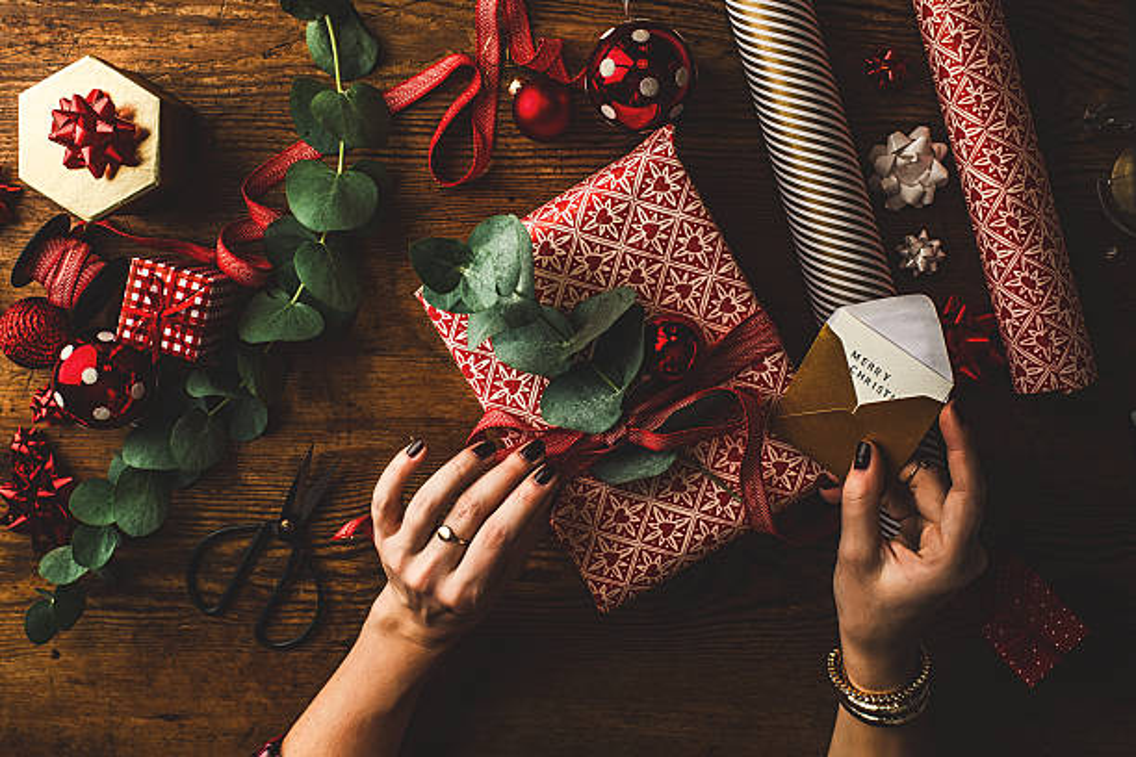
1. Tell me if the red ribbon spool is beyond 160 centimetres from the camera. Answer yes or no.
no
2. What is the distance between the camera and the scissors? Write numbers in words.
seventy-six centimetres
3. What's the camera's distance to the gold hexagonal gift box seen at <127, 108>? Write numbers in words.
sixty-nine centimetres
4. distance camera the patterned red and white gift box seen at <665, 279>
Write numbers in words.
sixty-seven centimetres
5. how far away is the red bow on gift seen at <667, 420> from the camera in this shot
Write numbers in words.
sixty-six centimetres
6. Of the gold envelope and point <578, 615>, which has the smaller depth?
the gold envelope
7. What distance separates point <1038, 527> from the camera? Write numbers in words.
seventy-three centimetres
